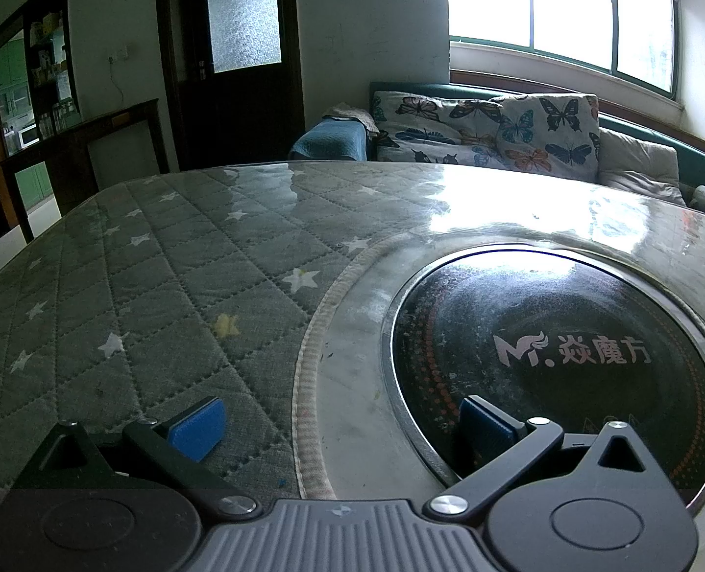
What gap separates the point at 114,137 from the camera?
1.99 metres

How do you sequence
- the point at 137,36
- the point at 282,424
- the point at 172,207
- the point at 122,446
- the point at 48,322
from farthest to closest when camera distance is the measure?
1. the point at 137,36
2. the point at 172,207
3. the point at 48,322
4. the point at 282,424
5. the point at 122,446

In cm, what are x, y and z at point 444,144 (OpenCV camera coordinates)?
(40.8, -63.5, 150.3)

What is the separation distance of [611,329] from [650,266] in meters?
0.13

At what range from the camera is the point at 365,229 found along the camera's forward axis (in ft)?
1.03

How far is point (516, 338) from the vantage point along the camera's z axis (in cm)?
20.1

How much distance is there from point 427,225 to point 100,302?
0.29 m

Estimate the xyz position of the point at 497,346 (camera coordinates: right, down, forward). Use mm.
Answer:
(84, 34, 197)

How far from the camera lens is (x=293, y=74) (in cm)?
174.6

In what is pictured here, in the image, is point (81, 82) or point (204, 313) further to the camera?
point (81, 82)

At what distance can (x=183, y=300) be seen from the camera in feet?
0.78

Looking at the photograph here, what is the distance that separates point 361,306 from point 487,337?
0.08 meters

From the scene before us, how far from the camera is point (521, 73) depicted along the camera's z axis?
2.02m

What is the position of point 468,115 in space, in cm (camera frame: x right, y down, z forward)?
(53.9, -80.7, 151.9)

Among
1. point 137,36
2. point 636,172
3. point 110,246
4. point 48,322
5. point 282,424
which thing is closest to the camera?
point 282,424

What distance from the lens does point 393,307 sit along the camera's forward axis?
0.749ft

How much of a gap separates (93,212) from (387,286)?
460 mm

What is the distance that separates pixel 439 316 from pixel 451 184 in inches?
9.56

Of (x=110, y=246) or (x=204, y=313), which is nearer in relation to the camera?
(x=204, y=313)

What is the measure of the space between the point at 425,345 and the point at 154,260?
0.24 metres

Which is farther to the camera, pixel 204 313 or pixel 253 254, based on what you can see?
pixel 253 254

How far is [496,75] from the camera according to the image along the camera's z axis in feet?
6.05

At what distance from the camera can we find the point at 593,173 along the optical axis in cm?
148.6
